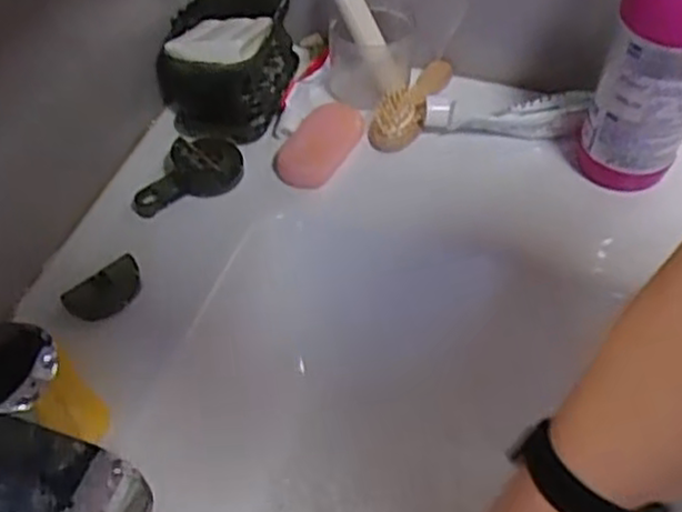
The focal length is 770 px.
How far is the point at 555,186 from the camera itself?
630mm

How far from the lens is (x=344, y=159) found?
0.632 meters

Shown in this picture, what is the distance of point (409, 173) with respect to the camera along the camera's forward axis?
0.636 m

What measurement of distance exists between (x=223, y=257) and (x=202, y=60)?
0.159 m

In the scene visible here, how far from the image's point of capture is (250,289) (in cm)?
57.2

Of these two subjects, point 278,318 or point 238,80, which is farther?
point 238,80

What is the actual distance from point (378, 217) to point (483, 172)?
0.102 meters

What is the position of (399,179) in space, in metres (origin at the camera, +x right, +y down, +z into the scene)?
(0.048, -0.063, 0.634)

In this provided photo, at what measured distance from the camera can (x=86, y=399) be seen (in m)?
0.478

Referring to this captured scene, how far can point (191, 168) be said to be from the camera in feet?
1.972

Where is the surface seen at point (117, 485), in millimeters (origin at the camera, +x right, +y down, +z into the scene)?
(-94, 96, 322)

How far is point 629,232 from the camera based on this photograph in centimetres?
63.0

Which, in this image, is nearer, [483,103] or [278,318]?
[278,318]

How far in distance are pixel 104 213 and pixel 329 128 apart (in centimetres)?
19.4

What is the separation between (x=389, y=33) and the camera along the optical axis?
0.685m

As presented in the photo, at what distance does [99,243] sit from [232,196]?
0.108 metres

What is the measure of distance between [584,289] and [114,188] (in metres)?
0.361

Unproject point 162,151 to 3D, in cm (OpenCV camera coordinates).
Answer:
(-15.0, -8.8, 64.0)

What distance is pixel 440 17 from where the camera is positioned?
2.223 feet

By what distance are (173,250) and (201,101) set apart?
0.464ft

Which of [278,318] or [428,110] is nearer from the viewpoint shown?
[278,318]
